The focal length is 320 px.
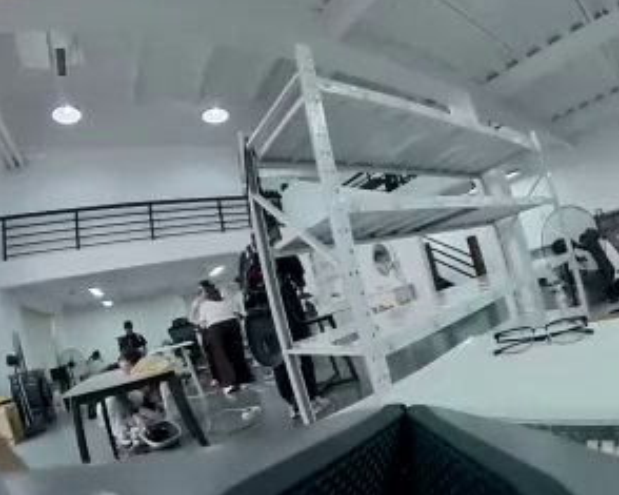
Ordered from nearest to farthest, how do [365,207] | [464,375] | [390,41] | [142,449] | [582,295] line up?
[464,375]
[365,207]
[582,295]
[390,41]
[142,449]

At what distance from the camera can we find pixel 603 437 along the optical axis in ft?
0.553

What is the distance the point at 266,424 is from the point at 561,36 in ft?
14.113

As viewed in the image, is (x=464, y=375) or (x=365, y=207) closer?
(x=464, y=375)

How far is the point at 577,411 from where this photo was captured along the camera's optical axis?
7.54 inches

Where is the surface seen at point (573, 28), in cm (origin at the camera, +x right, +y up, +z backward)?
(214.0, 201.2, -181.2)

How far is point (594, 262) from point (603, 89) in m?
2.464

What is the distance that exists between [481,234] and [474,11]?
12.590 ft

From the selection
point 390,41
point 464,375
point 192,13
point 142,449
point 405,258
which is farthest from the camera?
point 405,258

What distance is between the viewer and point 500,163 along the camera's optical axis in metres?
2.112

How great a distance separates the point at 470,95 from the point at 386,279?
10.343ft

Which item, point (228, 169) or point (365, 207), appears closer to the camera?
point (365, 207)

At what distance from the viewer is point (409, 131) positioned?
141.3cm

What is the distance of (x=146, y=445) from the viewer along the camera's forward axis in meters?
2.611

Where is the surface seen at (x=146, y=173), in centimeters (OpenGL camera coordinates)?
(-338.5, 146.8, -656.6)

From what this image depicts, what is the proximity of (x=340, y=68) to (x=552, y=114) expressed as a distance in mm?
3617

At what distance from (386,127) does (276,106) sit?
0.489 m

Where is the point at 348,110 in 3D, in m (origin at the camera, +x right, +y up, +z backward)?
(0.127, 0.517, -1.155)

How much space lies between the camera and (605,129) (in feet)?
11.348

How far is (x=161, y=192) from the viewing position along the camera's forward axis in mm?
6689

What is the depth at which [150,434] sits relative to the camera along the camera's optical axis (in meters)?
2.691

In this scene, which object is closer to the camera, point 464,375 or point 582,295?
point 464,375

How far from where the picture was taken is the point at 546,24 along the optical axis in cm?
182.6
